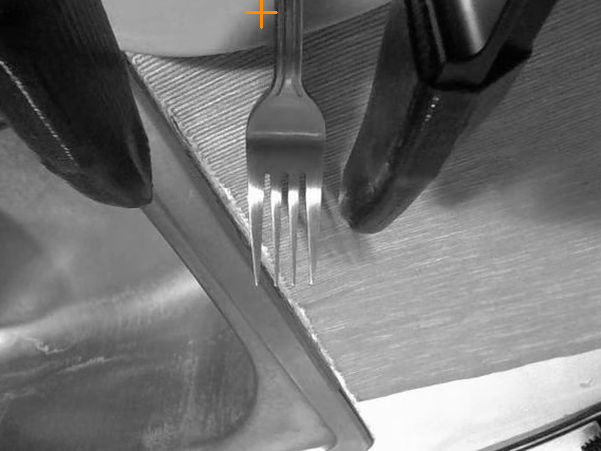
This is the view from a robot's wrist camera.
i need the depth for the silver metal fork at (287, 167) 5.8 inches
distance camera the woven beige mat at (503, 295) 8.3 inches
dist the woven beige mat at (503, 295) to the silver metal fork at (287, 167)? 5.3 inches
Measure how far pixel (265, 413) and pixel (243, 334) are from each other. 3.1 inches
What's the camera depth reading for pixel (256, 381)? 10.2 inches
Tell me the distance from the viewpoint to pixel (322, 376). 9.8 inches
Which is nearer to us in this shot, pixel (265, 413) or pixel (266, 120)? Pixel (266, 120)
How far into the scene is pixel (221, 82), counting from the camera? 5.6 inches
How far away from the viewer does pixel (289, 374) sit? 9.7 inches
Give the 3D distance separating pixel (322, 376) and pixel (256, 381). 1.7 inches
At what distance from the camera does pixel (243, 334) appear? 9.0 inches
